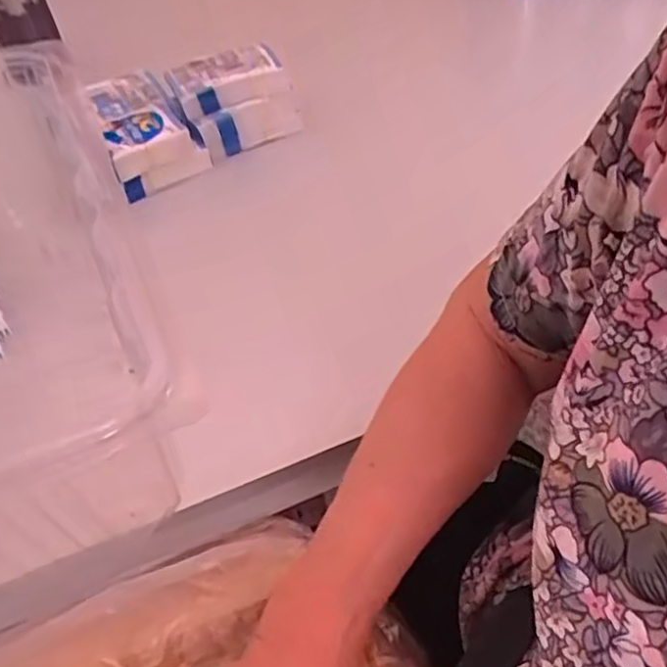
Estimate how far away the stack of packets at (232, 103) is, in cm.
67.8
